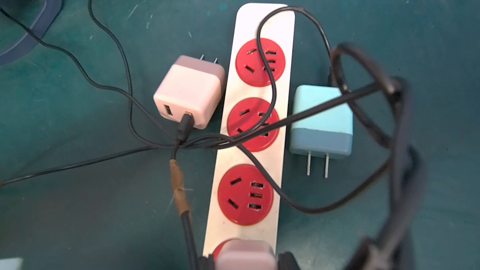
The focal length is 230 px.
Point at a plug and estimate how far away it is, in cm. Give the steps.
Pixel: (193, 84)
Opposite edges: (174, 121), (205, 61)
Apparent size = sqrt((205 - 174)^2 + (121 - 61)^2) = 68 px
Physical size: about 5.3 cm
Depth = focal length * physical size / apparent size = 230 * 5.3 / 68 = 17.9 cm
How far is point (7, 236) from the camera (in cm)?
20.3
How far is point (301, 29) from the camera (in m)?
0.21
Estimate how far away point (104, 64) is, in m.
0.23
